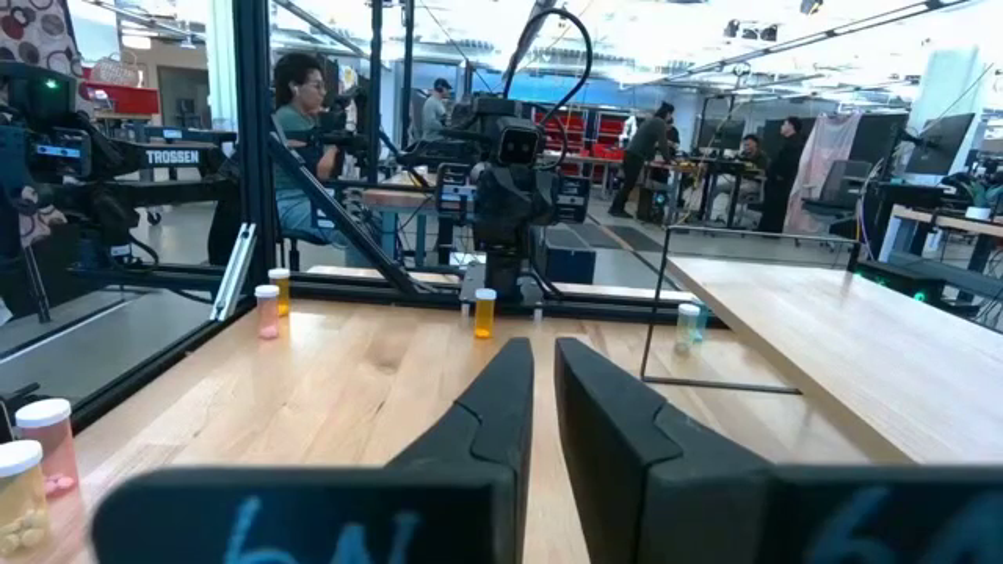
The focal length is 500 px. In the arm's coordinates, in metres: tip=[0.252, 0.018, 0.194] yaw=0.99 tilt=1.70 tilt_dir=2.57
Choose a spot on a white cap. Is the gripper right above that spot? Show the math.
White cap: pixel (47, 412)
Where the gripper would land: below the picture
Gap right in the picture ≈ -0.299 m
Gap up in the picture ≈ 0.197 m
Picture right, in the arm's axes = (cos(yaw), sin(yaw)) = (cos(0.99), sin(0.99)) = (0.549, 0.836)
Picture up, in the arm's axes = (-sin(yaw), cos(yaw)) = (-0.836, 0.549)
Move = gap right × picture right + gap up × picture up = -0.299 × (0.549, 0.836) + 0.197 × (-0.836, 0.549) = (-0.329, -0.142) m
Target = tip + move = (0.252, 0.018) + (-0.329, -0.142) = (-0.077, -0.124) m
Length of the move = √((-0.329)² + (-0.142)²) = 0.358 m
Lined up (within 0.02 m)? 0.358 ≥ 0.02, so no
